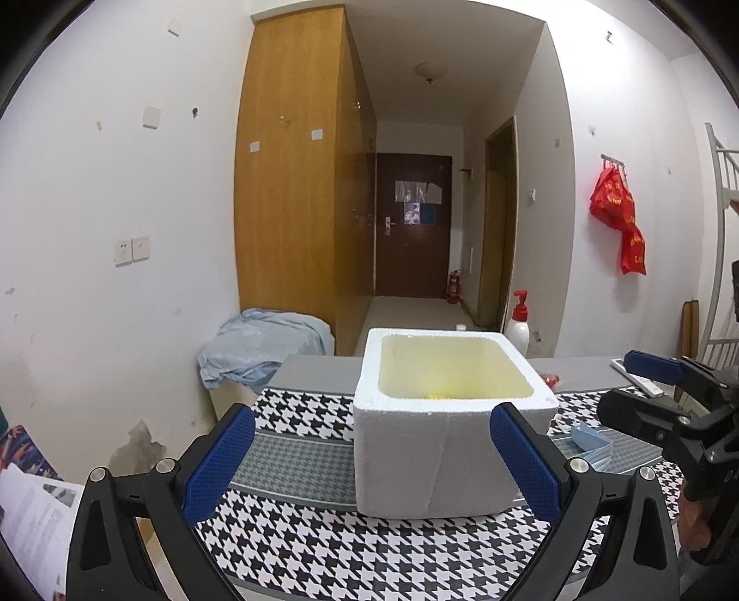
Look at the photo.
> Estimate depth: pixel (231, 280).
1.46 m.
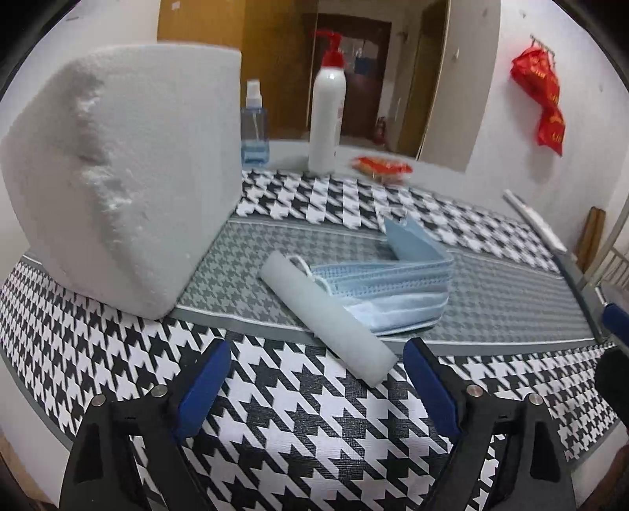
> Estimate depth: pixel (338, 456).
0.09 m.
